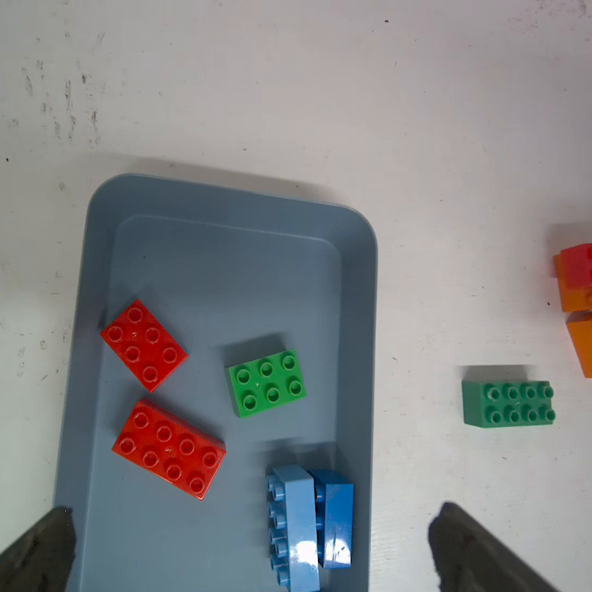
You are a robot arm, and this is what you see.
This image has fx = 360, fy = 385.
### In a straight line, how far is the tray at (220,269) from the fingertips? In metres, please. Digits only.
0.189

